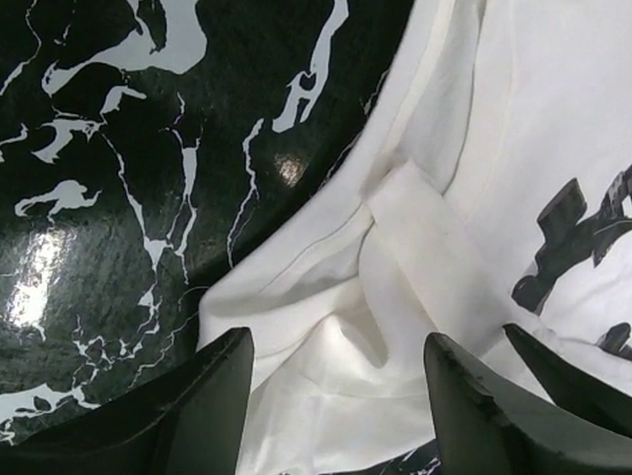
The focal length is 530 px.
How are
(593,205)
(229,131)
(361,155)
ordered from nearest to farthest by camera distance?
(229,131), (361,155), (593,205)

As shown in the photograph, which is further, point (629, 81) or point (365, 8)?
point (629, 81)

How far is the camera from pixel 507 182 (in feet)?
0.911

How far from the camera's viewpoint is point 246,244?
20.8 cm

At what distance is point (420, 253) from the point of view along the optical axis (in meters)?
0.242

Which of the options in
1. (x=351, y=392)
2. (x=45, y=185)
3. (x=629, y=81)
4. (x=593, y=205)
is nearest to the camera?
(x=45, y=185)

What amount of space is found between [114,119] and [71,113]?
0.039ft

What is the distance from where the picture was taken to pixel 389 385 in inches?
10.88

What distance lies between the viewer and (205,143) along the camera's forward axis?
0.600 feet

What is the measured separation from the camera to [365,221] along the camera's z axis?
22.5cm

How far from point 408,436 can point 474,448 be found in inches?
8.09

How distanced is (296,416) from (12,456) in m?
0.197

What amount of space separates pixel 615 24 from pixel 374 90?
0.158 metres

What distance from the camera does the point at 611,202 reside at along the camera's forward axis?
0.347 meters

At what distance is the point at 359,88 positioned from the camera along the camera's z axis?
20.7 cm

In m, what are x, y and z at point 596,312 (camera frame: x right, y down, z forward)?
(0.226, 0.061, 0.406)

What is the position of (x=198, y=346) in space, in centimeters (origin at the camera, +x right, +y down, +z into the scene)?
(-4.8, 4.5, 21.4)

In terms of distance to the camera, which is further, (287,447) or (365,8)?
(287,447)

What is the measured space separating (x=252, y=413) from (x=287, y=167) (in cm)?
10.6

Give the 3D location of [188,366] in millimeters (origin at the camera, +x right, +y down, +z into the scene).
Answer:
(-26, 27, 108)

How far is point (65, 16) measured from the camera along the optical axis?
0.148 m

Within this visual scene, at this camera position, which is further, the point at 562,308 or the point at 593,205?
the point at 562,308
